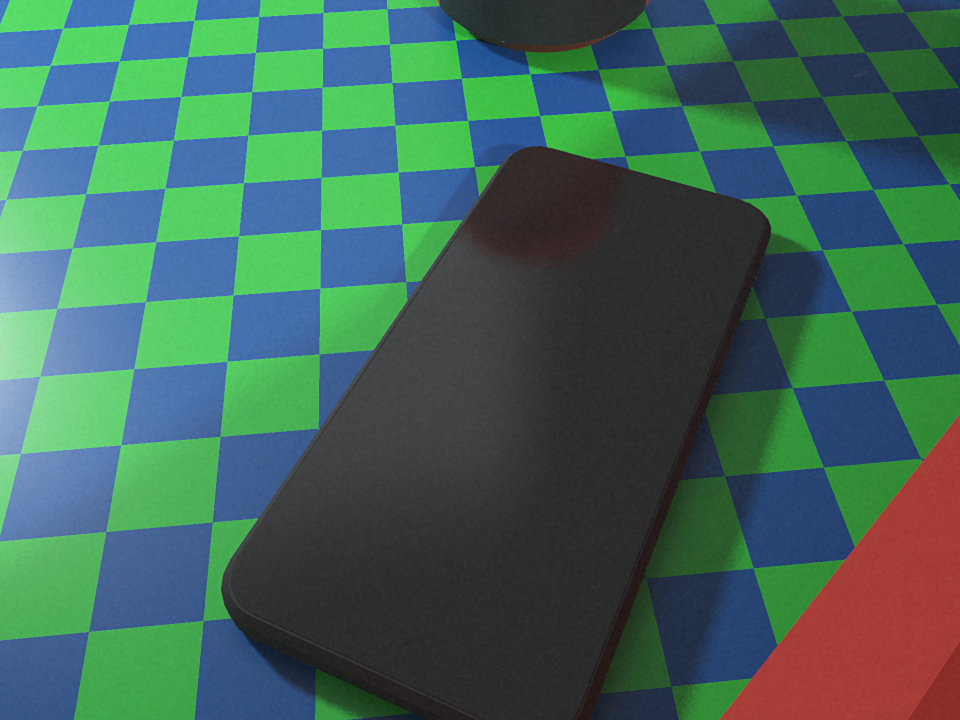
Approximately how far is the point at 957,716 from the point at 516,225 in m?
0.133

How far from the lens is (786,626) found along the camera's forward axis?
16.8cm

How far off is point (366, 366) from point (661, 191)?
0.087 meters

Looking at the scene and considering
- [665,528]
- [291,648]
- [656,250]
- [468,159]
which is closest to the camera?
[291,648]

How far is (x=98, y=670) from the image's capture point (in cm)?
16.4

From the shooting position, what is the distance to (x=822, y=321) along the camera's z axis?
21.4cm

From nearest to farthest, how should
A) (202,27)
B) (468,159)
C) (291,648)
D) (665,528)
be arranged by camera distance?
(291,648) < (665,528) < (468,159) < (202,27)

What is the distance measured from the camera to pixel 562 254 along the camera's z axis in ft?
0.712

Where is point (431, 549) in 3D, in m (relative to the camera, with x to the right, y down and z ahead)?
(-0.009, 0.034, 0.169)

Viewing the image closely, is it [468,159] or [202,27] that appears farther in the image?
[202,27]

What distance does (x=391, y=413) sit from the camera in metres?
0.189

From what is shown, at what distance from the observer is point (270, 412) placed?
0.654 ft

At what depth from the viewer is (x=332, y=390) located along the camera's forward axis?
0.203 metres

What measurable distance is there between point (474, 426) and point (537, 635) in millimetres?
44

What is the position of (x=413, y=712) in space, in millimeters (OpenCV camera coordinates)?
(-11, 59, 157)

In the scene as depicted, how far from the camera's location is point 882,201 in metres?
0.240

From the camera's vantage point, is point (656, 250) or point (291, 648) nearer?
point (291, 648)

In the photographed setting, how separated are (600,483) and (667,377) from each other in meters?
0.030

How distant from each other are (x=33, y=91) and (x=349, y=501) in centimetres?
17.7

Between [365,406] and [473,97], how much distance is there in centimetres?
11.8

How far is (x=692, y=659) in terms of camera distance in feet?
0.540

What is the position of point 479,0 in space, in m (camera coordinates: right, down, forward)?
(0.000, -0.103, 0.271)
